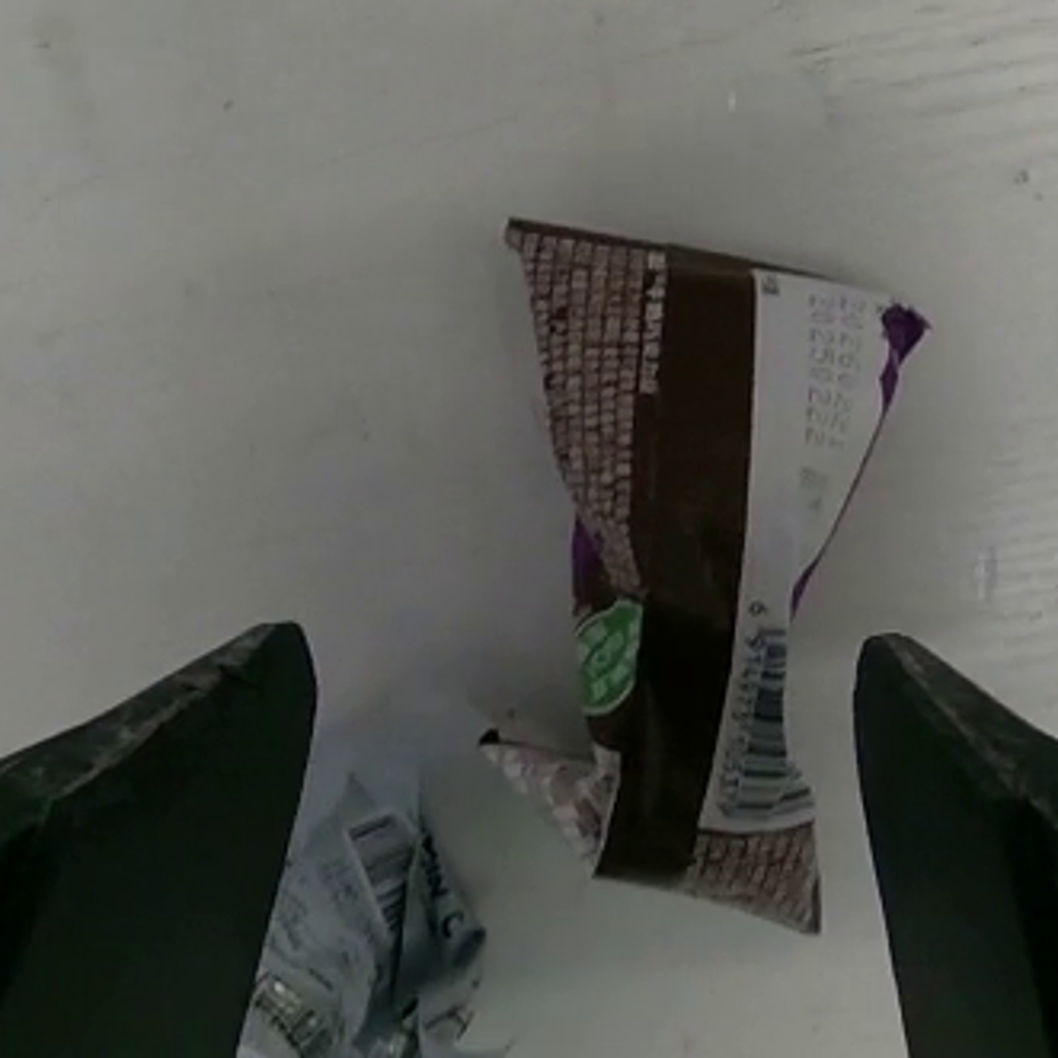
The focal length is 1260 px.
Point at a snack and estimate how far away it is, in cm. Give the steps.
Location: (720, 388)
Edge pixels: (607, 875), (720, 255)
Size in pixels = √((720 - 607)² + (875 - 255)²) = 630 px
True size ≈ 8.6 cm
Distance from the camera = focal length × true size / size in pixels = 1260 × 8.6 / 630 = 17.2 cm
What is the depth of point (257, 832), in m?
0.129
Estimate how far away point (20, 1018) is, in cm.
8.0
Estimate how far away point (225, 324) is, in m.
0.206
